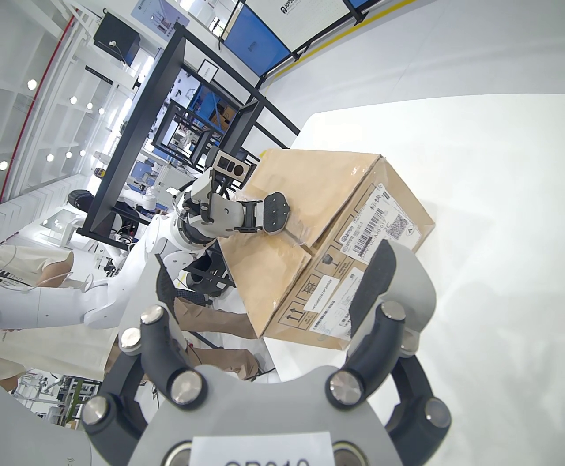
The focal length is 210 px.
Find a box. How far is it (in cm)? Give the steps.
Position in the image: (297, 280)
Opposite edges: (251, 323), (376, 154)
Span in the image = √((376 − 251)² + (323 − 154)²) = 210 px
Real span ≈ 24.1 cm
Depth = focal length × real span / span in the image = 210 × 24.1 / 210 = 24.1 cm
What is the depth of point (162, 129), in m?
1.449
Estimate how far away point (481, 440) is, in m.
0.177
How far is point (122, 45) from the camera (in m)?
2.689
